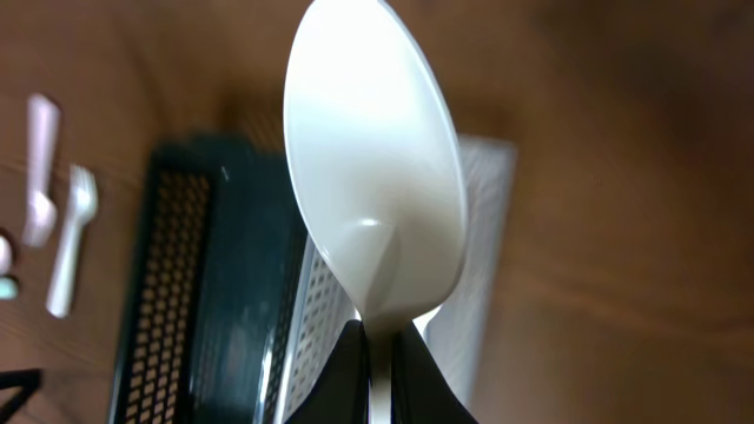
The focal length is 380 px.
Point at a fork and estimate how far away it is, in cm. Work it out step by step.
Position in the image: (83, 198)
Opposite edges: (60, 316), (87, 170)
Size in pixels = √((87 - 60)² + (316 - 170)²) = 148 px
Actual size ≈ 15.8 cm
Depth = focal length × actual size / size in pixels = 380 × 15.8 / 148 = 40.6 cm
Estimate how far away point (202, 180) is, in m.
0.333
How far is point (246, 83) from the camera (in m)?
0.363
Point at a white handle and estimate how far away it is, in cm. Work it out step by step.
Position in the image: (64, 275)
Opposite edges: (55, 315), (76, 222)
Size in pixels = √((76 - 55)² + (315 - 222)²) = 95 px
Actual size ≈ 10.1 cm
Depth = focal length × actual size / size in pixels = 380 × 10.1 / 95 = 40.4 cm
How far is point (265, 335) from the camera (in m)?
0.356
